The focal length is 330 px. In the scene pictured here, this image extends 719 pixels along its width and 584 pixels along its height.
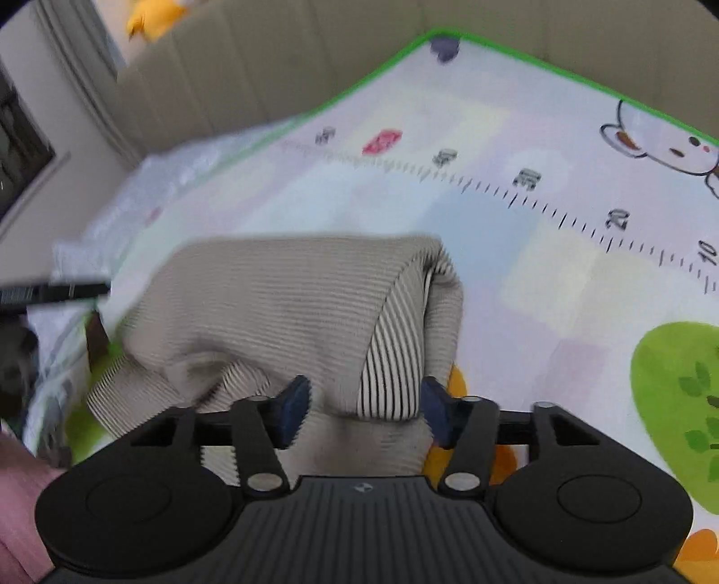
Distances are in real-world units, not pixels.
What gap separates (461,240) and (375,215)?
0.077m

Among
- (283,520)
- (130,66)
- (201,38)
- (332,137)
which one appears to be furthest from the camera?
(130,66)

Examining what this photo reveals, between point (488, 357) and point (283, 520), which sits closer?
point (283, 520)

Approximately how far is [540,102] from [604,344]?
29.6cm

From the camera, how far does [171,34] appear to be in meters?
0.462

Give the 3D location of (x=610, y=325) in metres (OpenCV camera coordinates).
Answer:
(0.140, 0.016, 0.133)

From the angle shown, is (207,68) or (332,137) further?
(207,68)

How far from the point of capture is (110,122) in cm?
115.3

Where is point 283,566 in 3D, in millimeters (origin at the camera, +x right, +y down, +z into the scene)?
(-8, 38, 35)

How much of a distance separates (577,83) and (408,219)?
29.9 centimetres

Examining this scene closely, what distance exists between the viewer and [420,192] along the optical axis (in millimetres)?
258

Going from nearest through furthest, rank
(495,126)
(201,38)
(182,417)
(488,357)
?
(182,417)
(488,357)
(495,126)
(201,38)

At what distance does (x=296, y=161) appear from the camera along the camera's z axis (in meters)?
0.373

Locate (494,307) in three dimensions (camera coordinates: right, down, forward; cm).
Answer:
(8.1, 0.7, 16.8)

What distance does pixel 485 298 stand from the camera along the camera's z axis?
17.4 centimetres

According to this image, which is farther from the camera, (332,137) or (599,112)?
(332,137)

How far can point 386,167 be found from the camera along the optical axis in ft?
0.971

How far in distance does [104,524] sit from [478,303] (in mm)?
184

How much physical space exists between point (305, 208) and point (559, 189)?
0.221 metres

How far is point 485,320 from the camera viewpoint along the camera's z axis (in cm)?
16.6

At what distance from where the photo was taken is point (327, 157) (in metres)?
0.350

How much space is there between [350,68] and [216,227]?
33.3 centimetres

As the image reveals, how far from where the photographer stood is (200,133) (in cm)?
67.2
